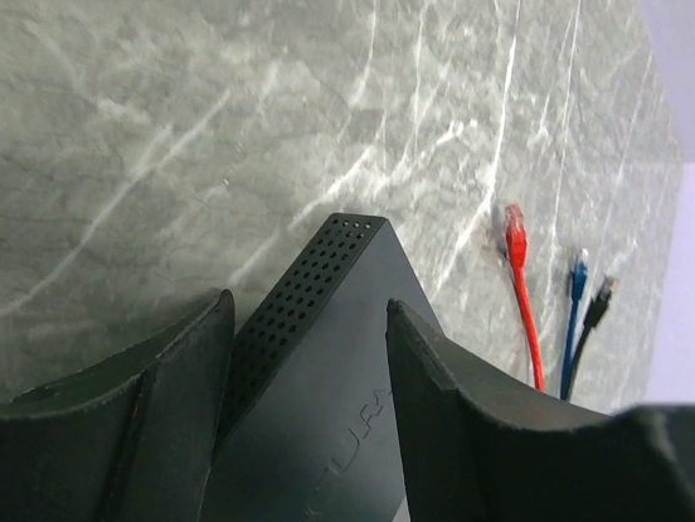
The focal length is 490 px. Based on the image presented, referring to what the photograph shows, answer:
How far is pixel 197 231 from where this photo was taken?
5.59 inches

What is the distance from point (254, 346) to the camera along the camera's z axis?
15.4 cm

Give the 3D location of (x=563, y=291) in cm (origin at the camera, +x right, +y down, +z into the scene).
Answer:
(17.2, 2.4, 39.9)

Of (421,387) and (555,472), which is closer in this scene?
(555,472)

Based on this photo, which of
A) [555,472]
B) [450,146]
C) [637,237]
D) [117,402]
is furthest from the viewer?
[637,237]

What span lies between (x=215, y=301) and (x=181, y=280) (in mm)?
14

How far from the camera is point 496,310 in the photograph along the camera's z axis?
1.007 feet

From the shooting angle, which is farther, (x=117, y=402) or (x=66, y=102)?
(x=66, y=102)

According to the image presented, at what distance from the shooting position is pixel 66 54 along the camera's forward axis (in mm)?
109

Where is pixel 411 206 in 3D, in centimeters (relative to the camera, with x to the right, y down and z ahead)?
(2.8, -2.5, 22.3)

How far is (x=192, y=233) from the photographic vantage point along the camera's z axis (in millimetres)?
141

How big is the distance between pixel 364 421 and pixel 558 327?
27.7 cm

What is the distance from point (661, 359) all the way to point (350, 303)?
30.65 inches

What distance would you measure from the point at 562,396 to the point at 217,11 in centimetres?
40.9

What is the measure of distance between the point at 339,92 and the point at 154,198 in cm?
8.2

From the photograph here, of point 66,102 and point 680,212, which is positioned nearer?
point 66,102

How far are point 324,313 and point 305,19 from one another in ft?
0.32

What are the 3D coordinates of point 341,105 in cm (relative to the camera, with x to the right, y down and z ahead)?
(-0.2, -5.8, 18.1)

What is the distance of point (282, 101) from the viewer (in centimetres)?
16.0

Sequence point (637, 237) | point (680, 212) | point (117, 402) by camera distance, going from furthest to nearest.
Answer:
point (680, 212) → point (637, 237) → point (117, 402)

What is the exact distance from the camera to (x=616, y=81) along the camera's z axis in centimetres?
44.5

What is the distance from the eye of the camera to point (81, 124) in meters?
0.11

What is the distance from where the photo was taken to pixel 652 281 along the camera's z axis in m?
0.69
